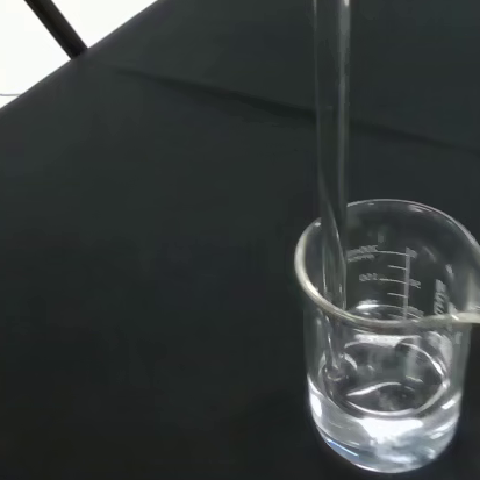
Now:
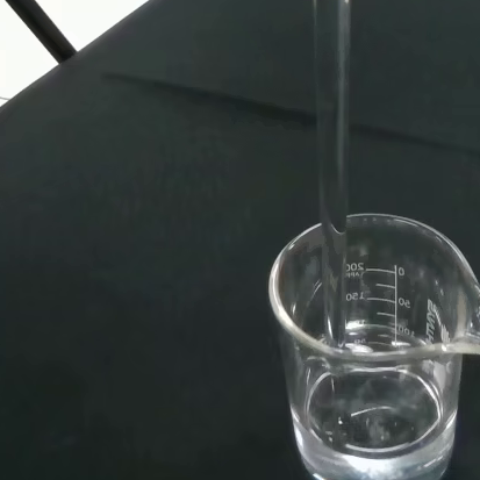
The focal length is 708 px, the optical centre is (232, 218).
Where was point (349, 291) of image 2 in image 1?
[362, 271]
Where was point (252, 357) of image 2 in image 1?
[266, 336]
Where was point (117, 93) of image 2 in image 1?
[130, 88]
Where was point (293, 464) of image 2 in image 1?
[307, 432]
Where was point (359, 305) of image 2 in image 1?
[372, 285]
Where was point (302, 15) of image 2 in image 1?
[308, 18]
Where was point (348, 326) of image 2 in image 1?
[361, 305]
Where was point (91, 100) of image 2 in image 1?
[104, 94]
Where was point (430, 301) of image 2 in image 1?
[440, 282]
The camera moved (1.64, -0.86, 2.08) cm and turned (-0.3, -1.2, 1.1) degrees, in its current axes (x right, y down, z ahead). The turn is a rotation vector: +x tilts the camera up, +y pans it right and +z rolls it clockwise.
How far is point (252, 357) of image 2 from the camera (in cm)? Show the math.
Match in image 1: (266, 336)
Lens distortion: small
Corrected for the turn = (266, 336) rotated by (0.3, 1.2, -1.1) degrees = (283, 332)
Disparity in x = 283 - 252 = 31 px
Pixels from centre = 283 - 232 = 51 px
Depth = (focal length * move right - pixels from centre * move ahead) / disparity = (708 * 1.64 - 51 * 2.08) / 31 = (1161.12 - 106.08) / 31 = 1055.04 / 31 = 34.0 cm
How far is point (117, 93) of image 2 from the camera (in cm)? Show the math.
Match in image 1: (130, 88)
Lens distortion: small
Corrected for the turn = (130, 88) rotated by (0.3, 1.2, -1.1) degrees = (142, 86)
Disparity in x = 142 - 117 = 25 px
Pixels from centre = 142 - 232 = -90 px
Depth = (focal length * move right - pixels from centre * move ahead) / disparity = (708 * 1.64 - (-90) * 2.08) / 25 = (1161.12 - (-187.2)) / 25 = 1348.32 / 25 = 53.9 cm
